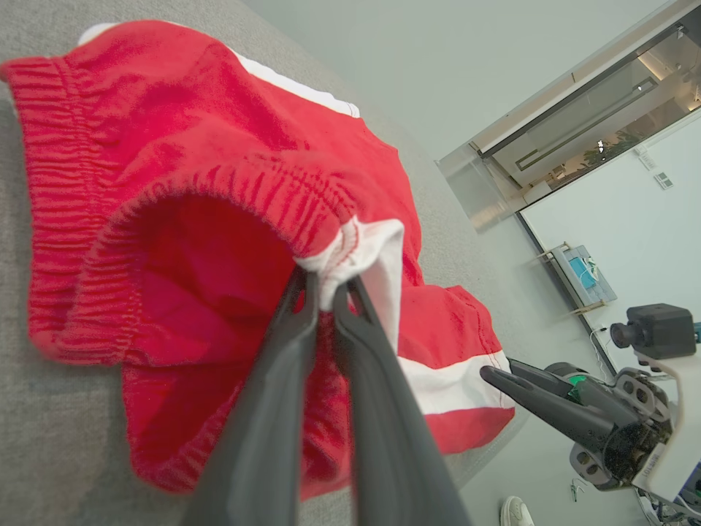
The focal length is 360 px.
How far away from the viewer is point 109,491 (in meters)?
0.092

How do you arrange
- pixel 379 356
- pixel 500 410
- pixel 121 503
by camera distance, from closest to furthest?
pixel 379 356
pixel 121 503
pixel 500 410

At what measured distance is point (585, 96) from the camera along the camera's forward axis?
155.26 inches

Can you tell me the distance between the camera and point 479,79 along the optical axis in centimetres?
97.2

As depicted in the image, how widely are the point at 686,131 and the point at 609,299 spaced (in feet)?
4.767

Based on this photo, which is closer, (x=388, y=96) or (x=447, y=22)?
(x=447, y=22)

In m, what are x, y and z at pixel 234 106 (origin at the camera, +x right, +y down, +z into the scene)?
(-0.060, -0.081, 0.176)

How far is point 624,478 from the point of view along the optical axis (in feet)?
0.752

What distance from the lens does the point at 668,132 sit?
9.796 ft

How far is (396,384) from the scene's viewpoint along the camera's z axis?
6.7 cm

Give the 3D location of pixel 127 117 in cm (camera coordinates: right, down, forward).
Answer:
(-7.7, -5.0, 11.3)

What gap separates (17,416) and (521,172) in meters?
4.900

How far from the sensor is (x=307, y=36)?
706 millimetres

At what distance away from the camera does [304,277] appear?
0.091 metres

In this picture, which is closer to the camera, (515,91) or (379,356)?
(379,356)

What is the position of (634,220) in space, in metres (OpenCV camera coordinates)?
(2.226, -0.332, 2.995)

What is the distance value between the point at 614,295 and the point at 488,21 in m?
2.839

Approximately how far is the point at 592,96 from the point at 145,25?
192.46 inches

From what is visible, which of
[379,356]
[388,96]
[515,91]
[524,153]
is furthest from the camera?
[524,153]

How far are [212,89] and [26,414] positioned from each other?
14.9cm

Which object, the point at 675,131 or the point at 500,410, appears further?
the point at 675,131

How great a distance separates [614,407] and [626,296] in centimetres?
329.0

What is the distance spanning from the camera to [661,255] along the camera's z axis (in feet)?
9.293
